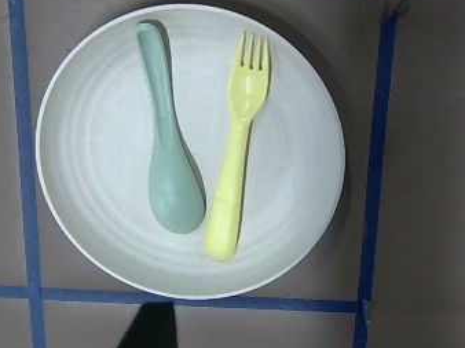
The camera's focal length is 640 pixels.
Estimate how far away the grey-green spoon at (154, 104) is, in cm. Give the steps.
Physical size ≈ 14.6 cm
Opposite edges: (136, 26), (184, 231)
Size in pixels = sqrt((184 - 136)^2 + (231 - 26)^2) = 211 px
Depth = focal length * physical size / size in pixels = 640 * 14.6 / 211 = 44.3 cm
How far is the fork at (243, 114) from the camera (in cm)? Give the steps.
Physical size ≈ 15.9 cm
Opposite edges: (220, 259), (257, 35)
Size in pixels = sqrt((257 - 220)^2 + (259 - 35)^2) = 227 px
Depth = focal length * physical size / size in pixels = 640 * 15.9 / 227 = 44.8 cm
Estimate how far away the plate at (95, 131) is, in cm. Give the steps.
Physical size ≈ 20.2 cm
Opposite edges: (36, 151), (343, 151)
Size in pixels = 343 - 36 = 307 px
Depth = focal length * physical size / size in pixels = 640 * 20.2 / 307 = 42.1 cm
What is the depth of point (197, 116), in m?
0.435
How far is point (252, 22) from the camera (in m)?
0.395
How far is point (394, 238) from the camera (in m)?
0.465
